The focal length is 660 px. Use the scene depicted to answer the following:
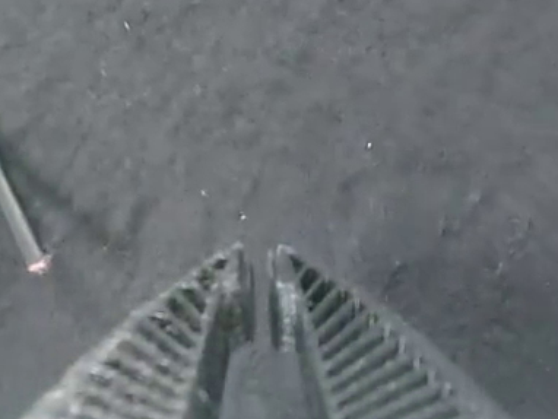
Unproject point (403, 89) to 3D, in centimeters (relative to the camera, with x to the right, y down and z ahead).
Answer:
(3.3, -3.2, 17.4)

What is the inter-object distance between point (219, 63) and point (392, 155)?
52mm

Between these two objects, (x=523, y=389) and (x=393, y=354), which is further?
(x=523, y=389)

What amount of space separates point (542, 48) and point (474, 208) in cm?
4.7

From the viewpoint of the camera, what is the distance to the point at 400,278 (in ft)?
0.554

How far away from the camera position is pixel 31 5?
18.3cm

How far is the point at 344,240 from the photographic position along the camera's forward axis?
17.1cm

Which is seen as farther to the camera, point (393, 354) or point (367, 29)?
point (367, 29)

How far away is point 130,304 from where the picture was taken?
6.83 inches

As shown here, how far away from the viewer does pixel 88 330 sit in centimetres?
17.4

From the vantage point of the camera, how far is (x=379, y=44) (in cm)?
17.6

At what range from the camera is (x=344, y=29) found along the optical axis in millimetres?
177

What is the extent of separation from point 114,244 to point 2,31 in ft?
0.217

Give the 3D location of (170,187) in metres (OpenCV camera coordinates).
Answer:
(-0.028, -0.006, 0.176)

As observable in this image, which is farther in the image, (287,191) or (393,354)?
(287,191)

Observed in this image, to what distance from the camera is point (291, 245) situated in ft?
0.562

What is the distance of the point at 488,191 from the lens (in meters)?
0.170

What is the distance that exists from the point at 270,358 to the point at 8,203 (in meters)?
0.080

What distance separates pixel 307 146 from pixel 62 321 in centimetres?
7.7

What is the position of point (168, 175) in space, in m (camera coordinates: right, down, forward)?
(-0.029, -0.009, 0.176)
